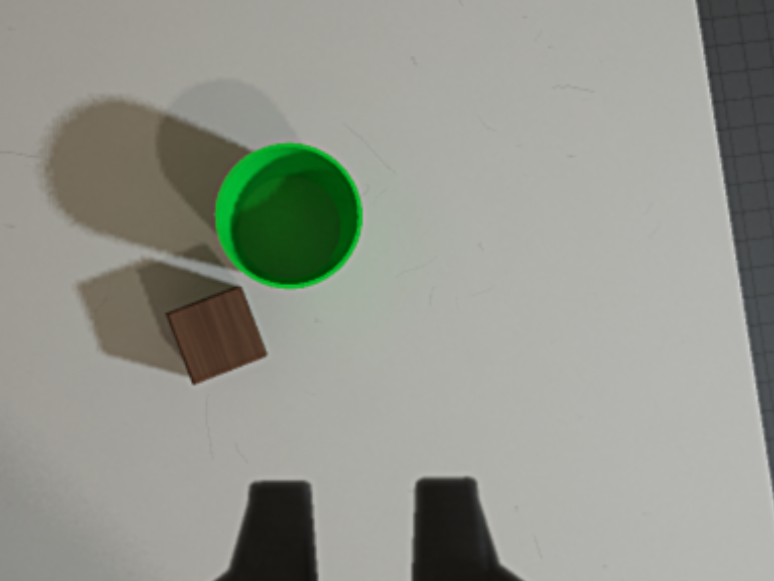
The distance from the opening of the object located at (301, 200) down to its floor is 0.055 m.
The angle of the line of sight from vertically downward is 6°.
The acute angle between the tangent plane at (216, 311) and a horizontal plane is 0°.
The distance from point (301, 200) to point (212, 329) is 0.077 m.
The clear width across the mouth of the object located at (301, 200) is 0.057 m.
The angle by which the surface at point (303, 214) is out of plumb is 90°.
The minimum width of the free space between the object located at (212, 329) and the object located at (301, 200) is 0.006 m.
